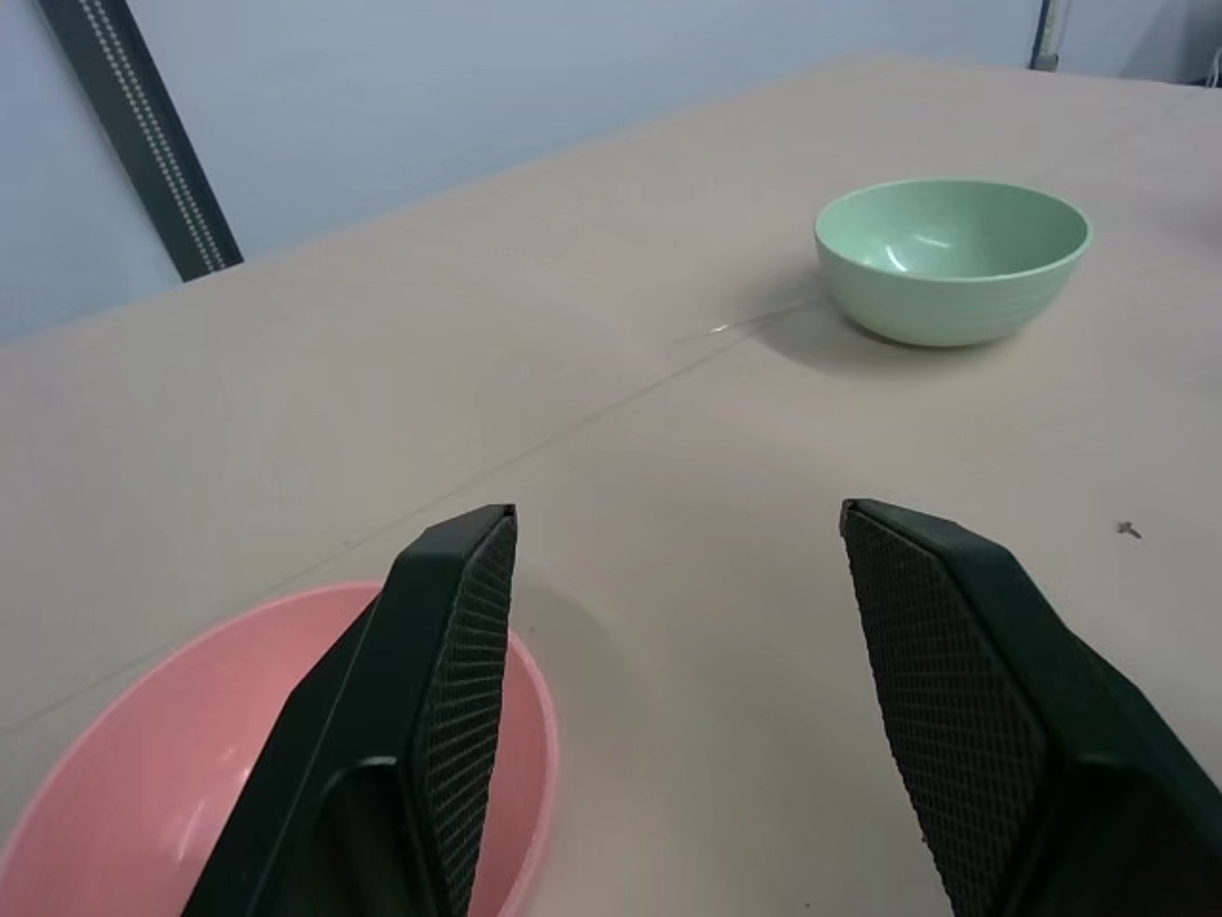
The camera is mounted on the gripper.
**Question:** Do you know how wide the green bowl is? No need to be exact.
**Answer:** roughly 11 cm

**Question:** Camera-to-green bowl range? No need to be exact.
**Answer:** roughly 43 cm

